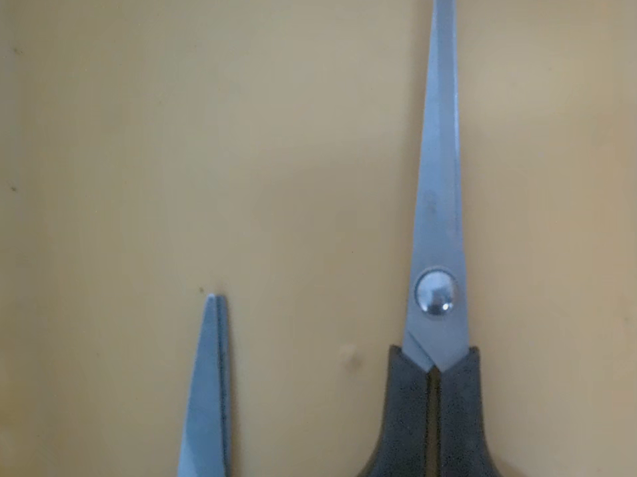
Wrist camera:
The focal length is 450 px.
point 143,204 z distance from camera (inches): 4.1
point 288,411 camera distance (inches): 3.6
point 433,424 camera range (inches): 3.5
d(point 416,140, point 288,411) (inches): 2.3
measured depth of point 181,469 (inches): 3.6
